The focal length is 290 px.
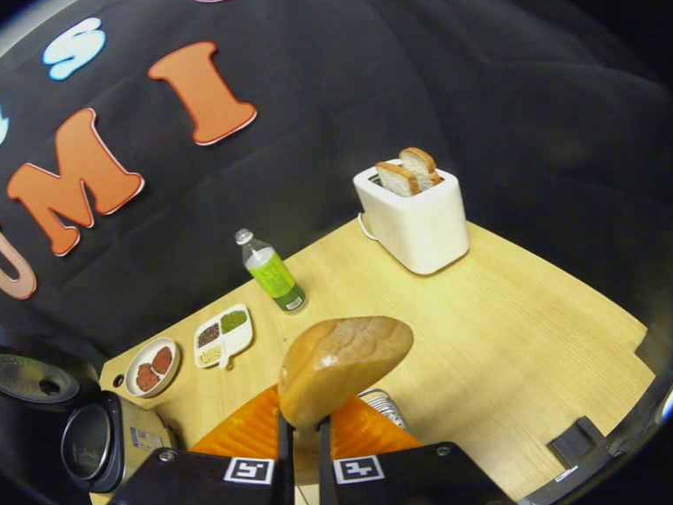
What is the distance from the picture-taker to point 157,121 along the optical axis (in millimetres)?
464

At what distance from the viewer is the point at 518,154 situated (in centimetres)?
53.1

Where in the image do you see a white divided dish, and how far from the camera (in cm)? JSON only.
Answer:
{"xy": [223, 335], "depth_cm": 54.2}

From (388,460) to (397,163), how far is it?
538 mm

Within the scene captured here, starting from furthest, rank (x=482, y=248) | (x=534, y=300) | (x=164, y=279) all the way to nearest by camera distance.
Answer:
(x=164, y=279), (x=482, y=248), (x=534, y=300)

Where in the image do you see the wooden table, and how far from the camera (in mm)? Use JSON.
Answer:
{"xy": [508, 330], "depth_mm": 320}

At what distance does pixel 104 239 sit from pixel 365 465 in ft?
2.542

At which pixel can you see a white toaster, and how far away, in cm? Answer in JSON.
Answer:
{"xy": [414, 216], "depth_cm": 39.3}

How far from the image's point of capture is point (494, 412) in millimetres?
238

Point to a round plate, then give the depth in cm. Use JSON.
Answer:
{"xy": [152, 366], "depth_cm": 52.7}

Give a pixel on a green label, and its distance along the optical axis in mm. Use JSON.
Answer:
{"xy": [272, 273], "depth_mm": 478}

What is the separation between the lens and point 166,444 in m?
0.277

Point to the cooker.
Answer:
(88, 435)

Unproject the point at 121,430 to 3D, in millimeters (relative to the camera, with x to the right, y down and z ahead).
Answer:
(-290, 287, 223)

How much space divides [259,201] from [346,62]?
18.33 inches

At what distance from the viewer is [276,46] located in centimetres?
46.8

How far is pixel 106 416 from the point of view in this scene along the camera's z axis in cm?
23.4

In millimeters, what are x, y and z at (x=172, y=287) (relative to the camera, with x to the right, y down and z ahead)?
(-454, 110, 676)

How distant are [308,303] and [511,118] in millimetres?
658

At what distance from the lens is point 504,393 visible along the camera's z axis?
0.828 ft

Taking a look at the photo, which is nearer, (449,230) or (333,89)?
(449,230)

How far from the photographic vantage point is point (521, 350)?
287 mm
